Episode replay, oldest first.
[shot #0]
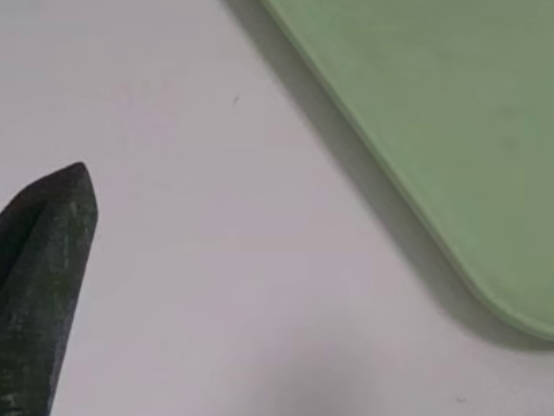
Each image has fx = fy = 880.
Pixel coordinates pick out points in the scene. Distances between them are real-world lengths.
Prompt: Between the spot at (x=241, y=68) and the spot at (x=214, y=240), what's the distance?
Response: 0.054 m

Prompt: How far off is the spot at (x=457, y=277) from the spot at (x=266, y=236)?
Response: 0.053 m

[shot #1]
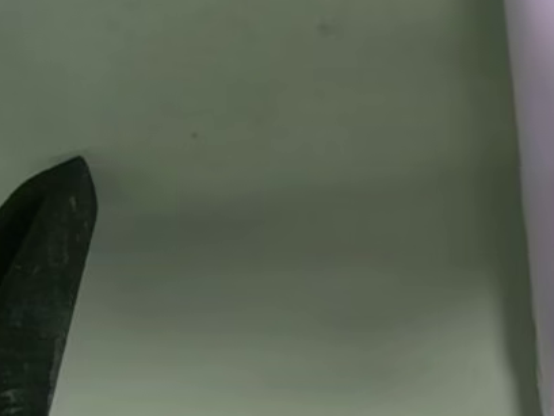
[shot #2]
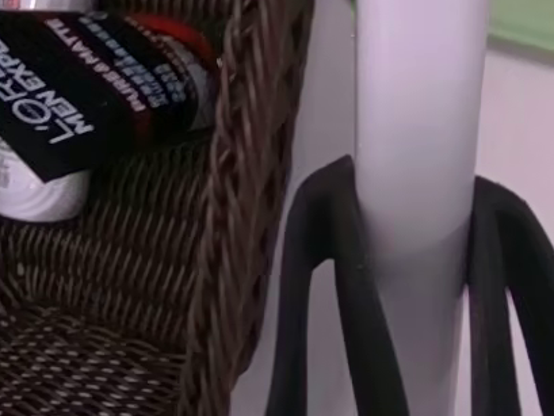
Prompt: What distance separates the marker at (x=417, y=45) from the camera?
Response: 0.103 m

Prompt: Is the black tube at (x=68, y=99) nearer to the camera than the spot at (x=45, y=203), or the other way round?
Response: The black tube at (x=68, y=99)

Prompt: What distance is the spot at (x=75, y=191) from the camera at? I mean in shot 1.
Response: 0.119 m

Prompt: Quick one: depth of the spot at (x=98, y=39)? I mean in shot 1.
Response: 0.118 m

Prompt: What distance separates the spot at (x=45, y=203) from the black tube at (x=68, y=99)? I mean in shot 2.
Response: 0.113 m

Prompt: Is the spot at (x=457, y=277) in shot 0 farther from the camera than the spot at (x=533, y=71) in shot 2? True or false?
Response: False

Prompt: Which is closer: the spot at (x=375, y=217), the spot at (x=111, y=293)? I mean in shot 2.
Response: The spot at (x=375, y=217)

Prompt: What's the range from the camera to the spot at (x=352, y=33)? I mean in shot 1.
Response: 0.115 m

